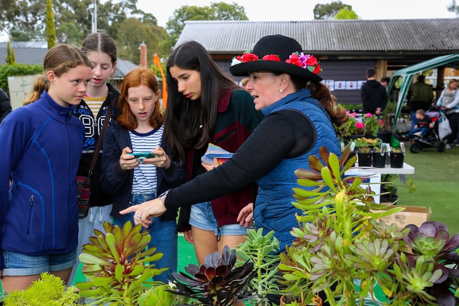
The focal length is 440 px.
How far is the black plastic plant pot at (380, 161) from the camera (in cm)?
511.3
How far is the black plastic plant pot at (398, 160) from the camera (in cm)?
510.9
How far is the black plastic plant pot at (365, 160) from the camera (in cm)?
516.0
